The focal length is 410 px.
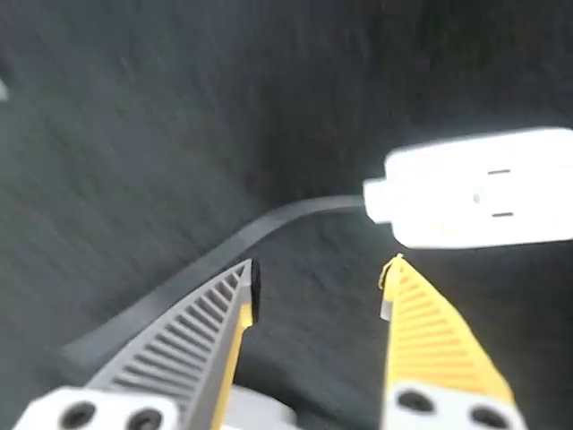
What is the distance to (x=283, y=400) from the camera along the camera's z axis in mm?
169

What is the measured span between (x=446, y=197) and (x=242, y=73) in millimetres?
84

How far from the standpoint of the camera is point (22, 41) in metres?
0.171

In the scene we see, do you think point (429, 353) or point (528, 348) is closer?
point (429, 353)

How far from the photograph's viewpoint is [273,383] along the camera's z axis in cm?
16.9

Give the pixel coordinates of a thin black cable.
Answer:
(268,224)

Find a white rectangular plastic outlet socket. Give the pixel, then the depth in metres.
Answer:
(483,188), 0.117 metres

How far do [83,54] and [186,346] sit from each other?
132 millimetres

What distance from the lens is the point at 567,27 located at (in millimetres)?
123

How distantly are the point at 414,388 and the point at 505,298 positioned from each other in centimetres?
8.3

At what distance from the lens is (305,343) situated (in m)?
0.162

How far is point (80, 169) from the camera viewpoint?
6.93 inches

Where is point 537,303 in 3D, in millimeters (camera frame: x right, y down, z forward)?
(88, 31, 138)

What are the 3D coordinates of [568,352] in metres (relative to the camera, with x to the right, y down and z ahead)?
(0.099, 0.048, 0.137)

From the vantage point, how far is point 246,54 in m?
0.149

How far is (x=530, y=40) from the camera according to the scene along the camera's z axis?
0.415ft

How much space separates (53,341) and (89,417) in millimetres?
152

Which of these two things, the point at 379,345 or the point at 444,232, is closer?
the point at 444,232

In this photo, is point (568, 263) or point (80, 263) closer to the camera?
point (568, 263)

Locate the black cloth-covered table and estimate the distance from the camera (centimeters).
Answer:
(134, 107), 16.4 centimeters
